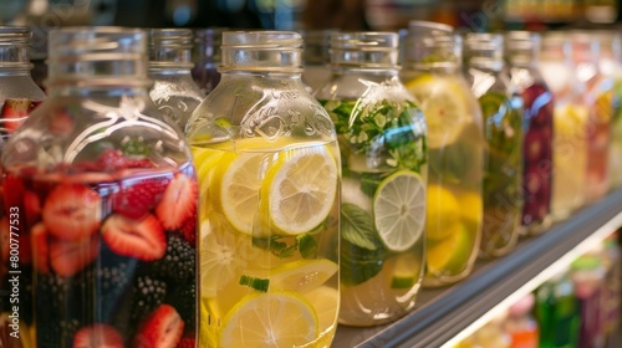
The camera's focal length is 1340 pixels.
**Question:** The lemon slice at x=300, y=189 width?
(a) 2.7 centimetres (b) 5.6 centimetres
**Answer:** (b)

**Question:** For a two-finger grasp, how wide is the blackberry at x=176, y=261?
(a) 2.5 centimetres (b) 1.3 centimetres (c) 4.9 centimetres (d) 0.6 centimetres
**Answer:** (a)

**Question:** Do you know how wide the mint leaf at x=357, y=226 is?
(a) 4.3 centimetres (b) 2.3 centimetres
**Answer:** (b)

